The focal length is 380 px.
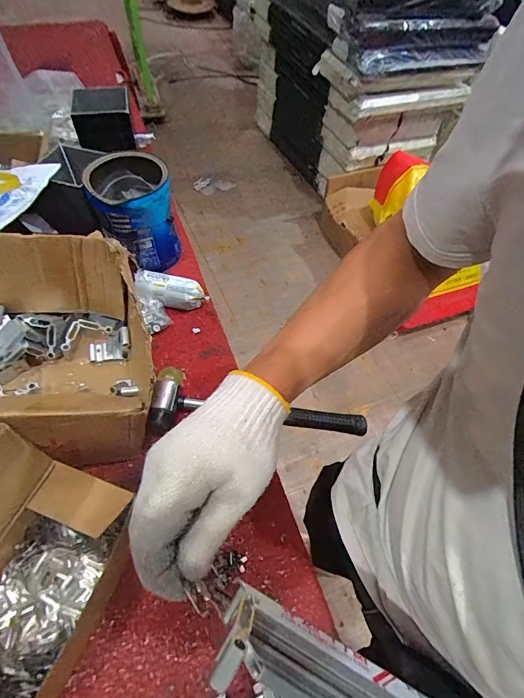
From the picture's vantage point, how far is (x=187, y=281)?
1.938ft

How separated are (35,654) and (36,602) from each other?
0.04m

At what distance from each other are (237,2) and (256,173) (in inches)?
22.60

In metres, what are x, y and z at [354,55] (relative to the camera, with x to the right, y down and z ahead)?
(0.282, -0.899, 1.173)

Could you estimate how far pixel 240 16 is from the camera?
1.44 meters

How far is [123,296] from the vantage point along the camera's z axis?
497 mm

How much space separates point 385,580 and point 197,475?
24.2 centimetres

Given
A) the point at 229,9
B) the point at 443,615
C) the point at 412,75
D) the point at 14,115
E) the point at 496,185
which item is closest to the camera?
the point at 496,185

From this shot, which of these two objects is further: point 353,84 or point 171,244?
point 353,84

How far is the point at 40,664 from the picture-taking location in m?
0.34

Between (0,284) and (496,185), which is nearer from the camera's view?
(496,185)

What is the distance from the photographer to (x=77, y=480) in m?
0.40

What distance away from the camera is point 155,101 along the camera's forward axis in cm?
134.7

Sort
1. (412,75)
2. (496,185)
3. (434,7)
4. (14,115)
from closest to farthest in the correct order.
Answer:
(496,185)
(14,115)
(434,7)
(412,75)

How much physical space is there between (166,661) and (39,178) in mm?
596

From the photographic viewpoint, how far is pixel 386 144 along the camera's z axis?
4.828 feet

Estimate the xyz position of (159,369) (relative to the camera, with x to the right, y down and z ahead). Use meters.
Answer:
(-0.146, 0.029, 0.546)

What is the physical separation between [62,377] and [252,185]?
1398 millimetres

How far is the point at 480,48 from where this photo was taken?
50.12 inches

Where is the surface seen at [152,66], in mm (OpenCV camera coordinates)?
(-363, -935, 1268)

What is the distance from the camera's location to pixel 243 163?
64.83 inches

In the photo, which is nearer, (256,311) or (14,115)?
(14,115)

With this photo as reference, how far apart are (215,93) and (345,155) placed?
0.59 meters
